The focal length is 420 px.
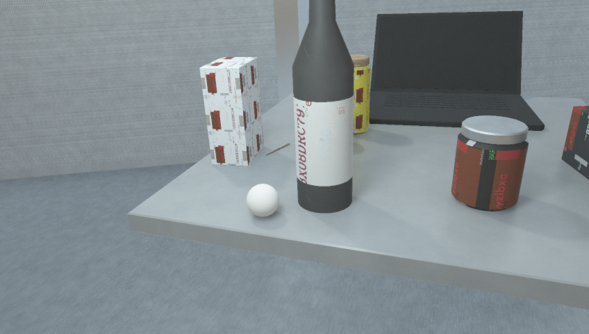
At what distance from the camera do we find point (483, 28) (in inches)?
41.88

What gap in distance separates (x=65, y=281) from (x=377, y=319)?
139.8 centimetres

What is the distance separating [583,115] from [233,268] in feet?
5.299

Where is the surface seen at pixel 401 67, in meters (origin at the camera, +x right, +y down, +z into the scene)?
(0.277, -0.257, 1.096)

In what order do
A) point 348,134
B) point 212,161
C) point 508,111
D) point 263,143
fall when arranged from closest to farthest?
point 348,134
point 212,161
point 263,143
point 508,111

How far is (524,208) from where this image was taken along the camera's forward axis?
55.1 centimetres

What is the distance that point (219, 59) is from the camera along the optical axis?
0.725 m

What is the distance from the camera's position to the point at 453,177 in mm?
572

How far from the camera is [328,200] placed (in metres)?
0.553

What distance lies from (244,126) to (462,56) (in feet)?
2.174

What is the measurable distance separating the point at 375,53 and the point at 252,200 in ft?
2.386

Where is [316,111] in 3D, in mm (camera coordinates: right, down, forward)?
(26, -66, 506)

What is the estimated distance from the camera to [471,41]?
1065mm

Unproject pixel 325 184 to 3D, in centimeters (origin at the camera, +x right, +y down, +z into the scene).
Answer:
(4.0, 2.3, 54.3)

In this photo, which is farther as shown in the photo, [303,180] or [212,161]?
[212,161]

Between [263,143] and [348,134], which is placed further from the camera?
[263,143]

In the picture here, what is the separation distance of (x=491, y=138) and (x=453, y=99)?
1.693ft

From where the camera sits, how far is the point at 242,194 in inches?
24.43

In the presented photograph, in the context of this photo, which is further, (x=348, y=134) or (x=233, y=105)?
(x=233, y=105)

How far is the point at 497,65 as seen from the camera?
1.038m

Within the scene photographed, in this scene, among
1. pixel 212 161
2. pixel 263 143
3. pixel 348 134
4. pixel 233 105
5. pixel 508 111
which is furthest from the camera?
pixel 508 111

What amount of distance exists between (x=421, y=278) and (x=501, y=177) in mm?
166

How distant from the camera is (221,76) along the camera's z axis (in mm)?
660
